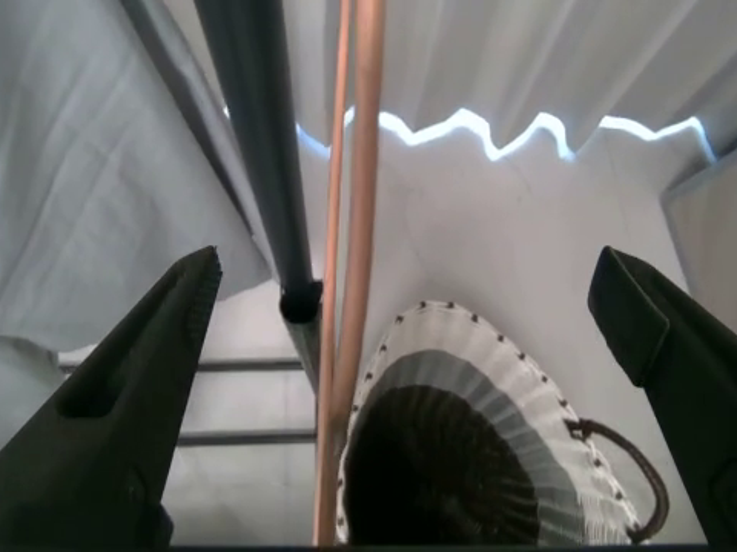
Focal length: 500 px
> The spot at pixel column 140, row 143 is it farther from camera than the spot at pixel column 587, row 187?
no
> The spot at pixel column 571, row 138 is it farther from camera than the spot at pixel column 522, row 39?
yes
> the depth at the spot at pixel column 439, row 227? Report lengths in centimetres. Roughly is fine. Use a full sentence.
The depth of the spot at pixel column 439, row 227 is 117cm.
> please estimate depth for the spot at pixel column 579, row 284
Report lengths in centimetres. Roughly is fine. Use a full sentence.
The estimated depth of the spot at pixel column 579, row 284 from the camera is 117cm.
> Give the 3D distance separating the spot at pixel column 571, row 138 and the spot at pixel column 439, row 227. Report lengths in centimetres. Roughly is fine. Use a full sentence.
distance from the spot at pixel column 571, row 138 to the spot at pixel column 439, row 227 is roughly 42cm
